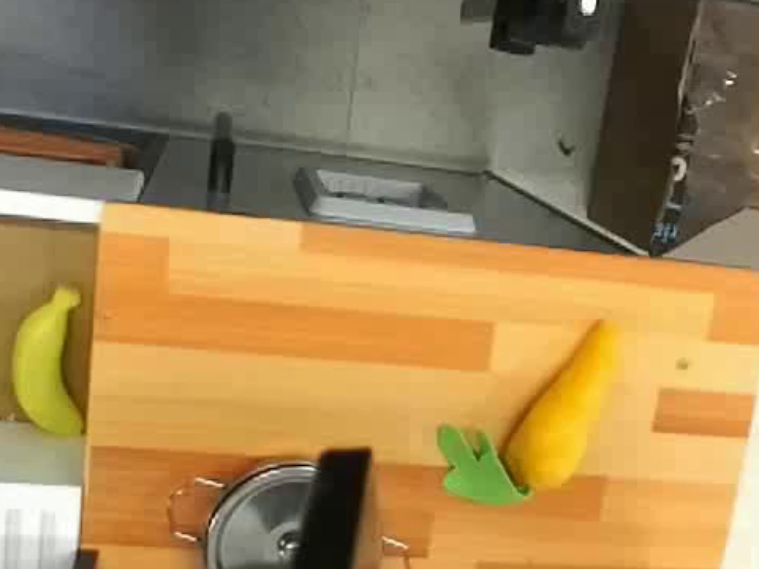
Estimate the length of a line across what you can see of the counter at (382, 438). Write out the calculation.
Actual size ≈ 38.5 cm
Edge pixels: (86, 412), (740, 471)
Size in pixels = √((740 - 86)² + (471 - 412)²) = 657 px
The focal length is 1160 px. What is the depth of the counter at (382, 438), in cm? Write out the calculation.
Depth = focal length · actual size / size in pixels = 1160 · 38.5 / 657 = 68.0 cm
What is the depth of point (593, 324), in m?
0.671
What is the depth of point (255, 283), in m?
0.627
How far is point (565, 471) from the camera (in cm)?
66.1
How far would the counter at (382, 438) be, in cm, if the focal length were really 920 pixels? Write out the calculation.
Depth = focal length · actual size / size in pixels = 920 · 38.5 / 657 = 53.9 cm
